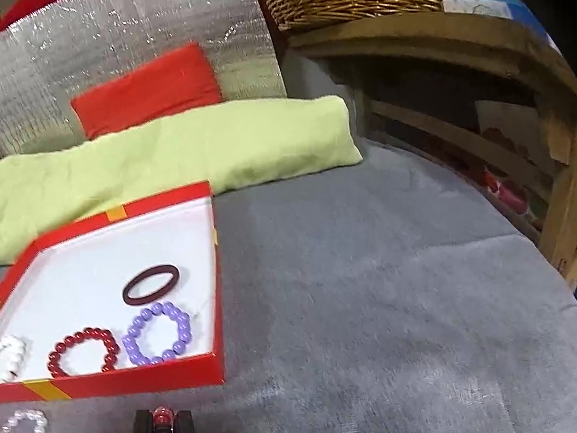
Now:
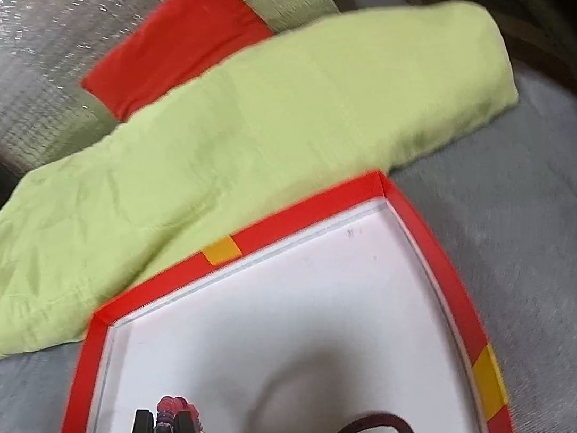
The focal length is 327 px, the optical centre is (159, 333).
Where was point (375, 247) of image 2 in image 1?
[194, 216]
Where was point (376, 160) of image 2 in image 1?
[213, 180]
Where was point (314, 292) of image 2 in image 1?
[154, 232]
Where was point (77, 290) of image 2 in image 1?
[27, 225]
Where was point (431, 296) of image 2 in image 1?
[211, 232]
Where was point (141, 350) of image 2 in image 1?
[55, 260]
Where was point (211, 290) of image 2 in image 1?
[104, 234]
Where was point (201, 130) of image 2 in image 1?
[130, 152]
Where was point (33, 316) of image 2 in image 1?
out of view
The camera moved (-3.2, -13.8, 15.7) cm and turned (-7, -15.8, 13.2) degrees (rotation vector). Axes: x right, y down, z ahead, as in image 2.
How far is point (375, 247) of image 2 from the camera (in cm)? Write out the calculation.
Same point in image 1: (194, 216)
Lens distortion: too large to triangulate
Depth: about 15.6 cm
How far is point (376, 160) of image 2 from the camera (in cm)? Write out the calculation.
Same point in image 1: (213, 180)
Lens distortion: too large to triangulate
Depth: about 16.2 cm
